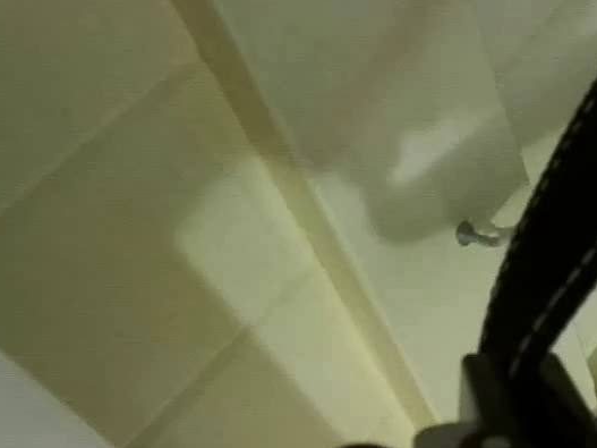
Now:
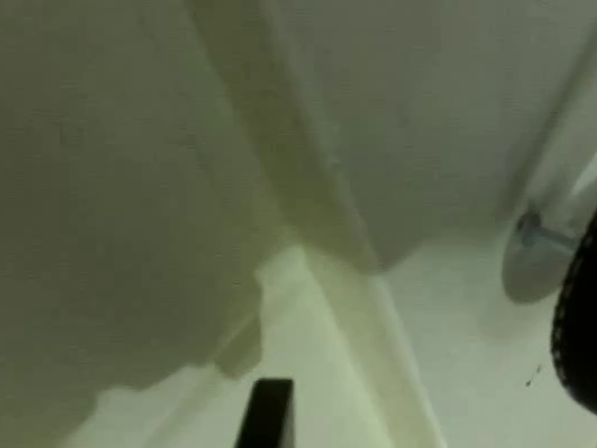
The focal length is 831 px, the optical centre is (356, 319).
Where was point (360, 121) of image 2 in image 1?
[325, 157]
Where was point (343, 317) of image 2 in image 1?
[339, 287]
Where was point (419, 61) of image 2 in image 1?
[360, 124]
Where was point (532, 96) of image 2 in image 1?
[450, 145]
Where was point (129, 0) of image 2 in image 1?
[199, 100]
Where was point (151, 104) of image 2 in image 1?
[212, 153]
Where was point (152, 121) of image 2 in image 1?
[212, 162]
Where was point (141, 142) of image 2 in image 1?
[207, 173]
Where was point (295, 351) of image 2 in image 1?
[310, 310]
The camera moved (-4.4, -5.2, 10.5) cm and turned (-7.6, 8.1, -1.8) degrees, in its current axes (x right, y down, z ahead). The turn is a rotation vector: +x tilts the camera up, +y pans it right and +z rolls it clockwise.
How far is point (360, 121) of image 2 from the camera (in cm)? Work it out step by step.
In image 1: (325, 157)
Lens distortion: small
Without the rotation = (325, 157) rotated by (7.6, -8.1, 1.8) degrees = (210, 32)
Disparity in x = 210 - 360 = -150 px
Pixels from centre = 210 - 356 = -146 px
Depth = (focal length × move right - pixels from centre × move ahead) / disparity = (831 × (-4.4) - (-146) × 10.5) / (-150) = (-3656.4 - (-1533)) / (-150) = -2123.4 / (-150) = 14.2 cm
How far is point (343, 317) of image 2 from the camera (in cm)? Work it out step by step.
In image 1: (339, 287)
Lens distortion: small
Without the rotation = (339, 287) rotated by (7.6, -8.1, 1.8) degrees = (222, 172)
Disparity in y = 172 - 317 = -145 px
Pixels from centre = 172 - 319 = -147 px
Depth = (focal length × move down - pixels from centre × move ahead) / disparity = (831 × (-5.2) - (-147) × 10.5) / (-145) = (-4321.2 - (-1543.5)) / (-145) = -2777.7 / (-145) = 19.2 cm
